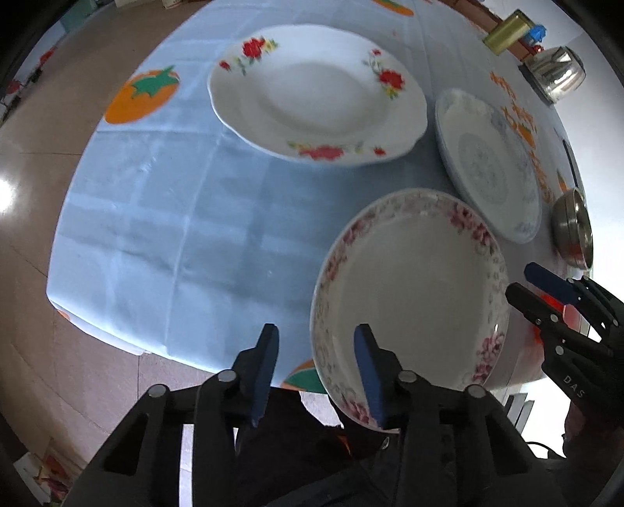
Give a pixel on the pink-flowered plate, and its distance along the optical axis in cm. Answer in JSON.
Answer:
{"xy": [413, 289], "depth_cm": 17.3}

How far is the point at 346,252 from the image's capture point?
14.4cm

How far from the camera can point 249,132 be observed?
0.429 ft

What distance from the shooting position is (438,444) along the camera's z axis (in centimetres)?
4.6

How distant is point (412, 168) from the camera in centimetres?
18.0

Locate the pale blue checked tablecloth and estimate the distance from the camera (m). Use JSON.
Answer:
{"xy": [163, 202], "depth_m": 0.144}

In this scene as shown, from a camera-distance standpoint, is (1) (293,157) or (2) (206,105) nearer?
(1) (293,157)

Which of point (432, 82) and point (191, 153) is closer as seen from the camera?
point (191, 153)

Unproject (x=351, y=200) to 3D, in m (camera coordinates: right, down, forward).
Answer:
(0.027, -0.050, 0.168)

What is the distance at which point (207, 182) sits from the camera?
0.151 m

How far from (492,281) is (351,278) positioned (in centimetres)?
13.2

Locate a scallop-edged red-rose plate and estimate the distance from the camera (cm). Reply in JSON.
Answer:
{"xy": [315, 93], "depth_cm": 16.6}

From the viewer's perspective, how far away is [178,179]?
147 mm

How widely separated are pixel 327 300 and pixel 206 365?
0.094 meters

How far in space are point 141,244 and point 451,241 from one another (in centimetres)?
23.8

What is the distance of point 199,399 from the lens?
0.062 meters

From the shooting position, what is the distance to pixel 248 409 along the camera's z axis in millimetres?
65

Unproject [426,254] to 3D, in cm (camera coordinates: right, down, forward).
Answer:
(8.8, -1.1, 17.5)

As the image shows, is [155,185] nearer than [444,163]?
Yes

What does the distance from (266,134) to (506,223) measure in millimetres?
241
